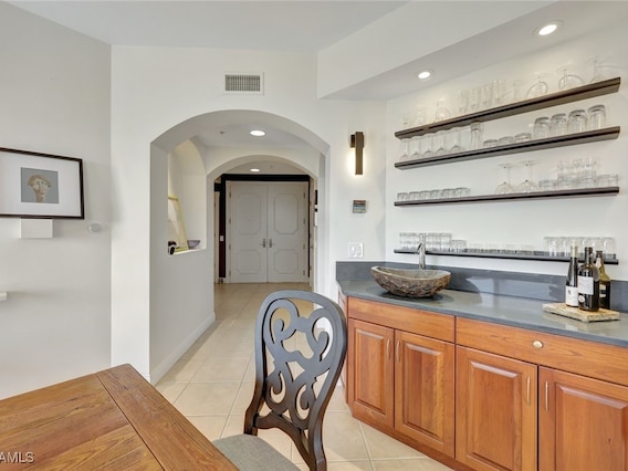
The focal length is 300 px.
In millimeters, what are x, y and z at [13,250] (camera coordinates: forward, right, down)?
(1972, -1958, 96)

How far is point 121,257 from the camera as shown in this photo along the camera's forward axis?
2.40 metres

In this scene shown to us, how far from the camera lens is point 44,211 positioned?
206 centimetres

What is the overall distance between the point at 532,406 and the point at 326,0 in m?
2.47

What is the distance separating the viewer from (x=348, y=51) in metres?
2.30

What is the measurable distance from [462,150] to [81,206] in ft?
9.01

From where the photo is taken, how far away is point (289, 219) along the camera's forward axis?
751cm

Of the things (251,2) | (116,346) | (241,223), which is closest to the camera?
(251,2)

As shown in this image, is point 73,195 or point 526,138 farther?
point 73,195

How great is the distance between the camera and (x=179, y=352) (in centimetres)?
306

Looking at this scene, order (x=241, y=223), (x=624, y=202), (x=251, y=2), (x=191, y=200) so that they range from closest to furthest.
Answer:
(x=624, y=202) < (x=251, y=2) < (x=191, y=200) < (x=241, y=223)

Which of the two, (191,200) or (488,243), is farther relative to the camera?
(191,200)

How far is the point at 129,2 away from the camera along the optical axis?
194cm

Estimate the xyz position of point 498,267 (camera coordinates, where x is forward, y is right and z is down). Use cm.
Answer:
(201, 121, 21)

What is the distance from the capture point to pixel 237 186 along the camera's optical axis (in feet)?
24.2

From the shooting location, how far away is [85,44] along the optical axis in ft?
7.43

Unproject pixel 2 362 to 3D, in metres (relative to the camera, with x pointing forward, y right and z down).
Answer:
(1.94, -1.99, 0.81)

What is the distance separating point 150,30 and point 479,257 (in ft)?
9.25

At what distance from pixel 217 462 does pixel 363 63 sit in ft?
7.87

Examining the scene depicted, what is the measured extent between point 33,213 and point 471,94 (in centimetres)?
304

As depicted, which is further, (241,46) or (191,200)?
(191,200)

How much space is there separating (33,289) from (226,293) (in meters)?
4.26

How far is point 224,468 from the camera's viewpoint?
2.43 feet
